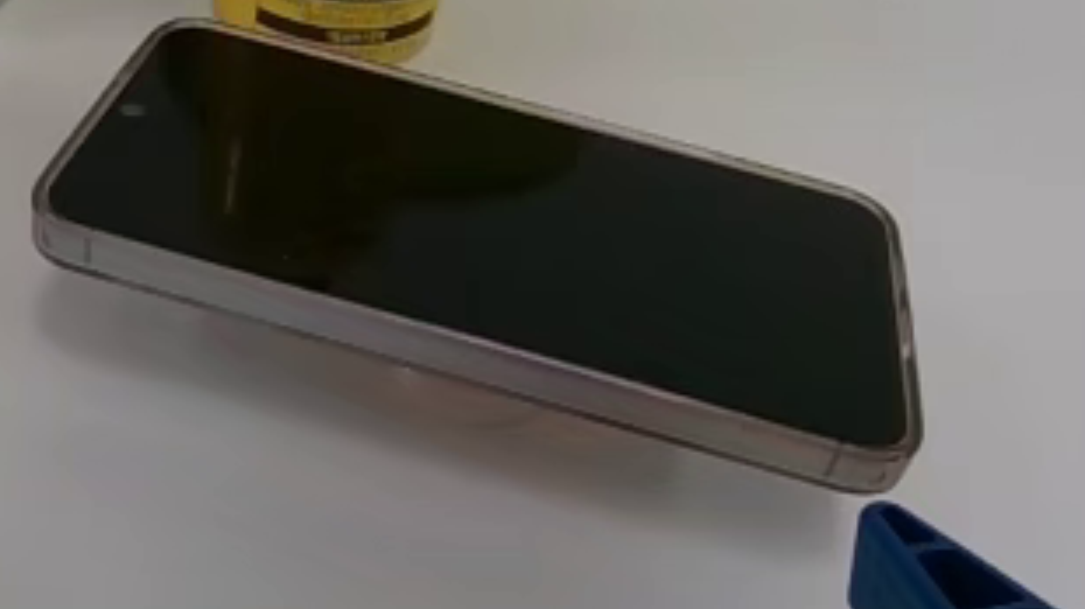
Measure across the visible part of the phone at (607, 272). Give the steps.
Actual span: about 16.2 cm
Edge pixels: (83, 122), (911, 359)
Span in the image = sqrt((911 - 83)^2 + (359 - 122)^2) = 861 px
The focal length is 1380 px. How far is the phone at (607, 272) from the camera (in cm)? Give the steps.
Distance from the camera = focal length * actual span / span in the image = 1380 * 16.2 / 861 = 26.0 cm
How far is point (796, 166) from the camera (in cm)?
37.1
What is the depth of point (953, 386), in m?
0.305
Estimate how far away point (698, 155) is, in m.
0.294
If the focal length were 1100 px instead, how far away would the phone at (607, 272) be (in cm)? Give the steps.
Distance from the camera = focal length * actual span / span in the image = 1100 * 16.2 / 861 = 20.7 cm
